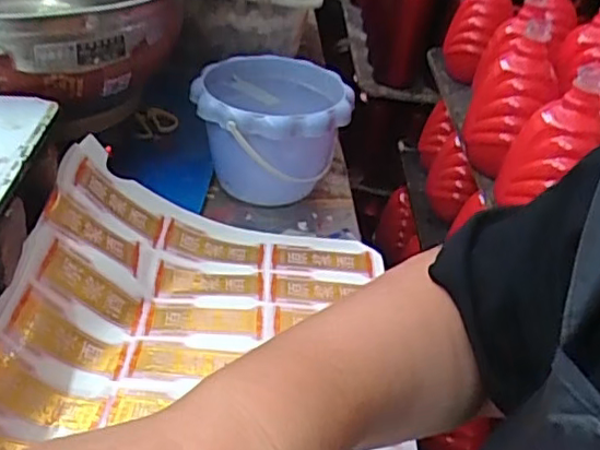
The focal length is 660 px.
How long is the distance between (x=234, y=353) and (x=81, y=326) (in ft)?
0.381

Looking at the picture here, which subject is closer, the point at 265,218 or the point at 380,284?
the point at 380,284

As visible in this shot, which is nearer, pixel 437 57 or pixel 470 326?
pixel 470 326

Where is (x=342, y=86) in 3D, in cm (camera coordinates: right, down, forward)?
(4.3, -13.9, 66.6)

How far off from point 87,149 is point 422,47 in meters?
0.891

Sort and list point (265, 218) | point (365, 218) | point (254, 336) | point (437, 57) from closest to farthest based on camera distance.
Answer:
1. point (254, 336)
2. point (265, 218)
3. point (437, 57)
4. point (365, 218)

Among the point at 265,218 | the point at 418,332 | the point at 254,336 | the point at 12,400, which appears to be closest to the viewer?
the point at 418,332

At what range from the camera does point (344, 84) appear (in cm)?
66.1

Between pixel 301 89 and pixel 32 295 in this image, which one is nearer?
pixel 32 295

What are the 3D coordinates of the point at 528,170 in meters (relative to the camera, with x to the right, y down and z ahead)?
(0.210, -0.050, 0.616)

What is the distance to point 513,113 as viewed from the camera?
0.719 meters

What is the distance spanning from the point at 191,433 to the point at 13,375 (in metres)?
0.248

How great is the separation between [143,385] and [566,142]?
0.412 meters

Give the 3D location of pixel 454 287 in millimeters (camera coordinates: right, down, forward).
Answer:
(81, 33, 349)

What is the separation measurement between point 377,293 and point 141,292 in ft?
0.844

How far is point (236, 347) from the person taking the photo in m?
0.511

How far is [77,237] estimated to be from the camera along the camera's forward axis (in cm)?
50.4

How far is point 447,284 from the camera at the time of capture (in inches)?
13.86

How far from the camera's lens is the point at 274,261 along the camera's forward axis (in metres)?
0.602

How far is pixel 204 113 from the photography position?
2.050 ft

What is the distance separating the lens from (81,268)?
0.494 m

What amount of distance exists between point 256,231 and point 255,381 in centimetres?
38.6

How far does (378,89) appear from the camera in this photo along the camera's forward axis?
1316mm
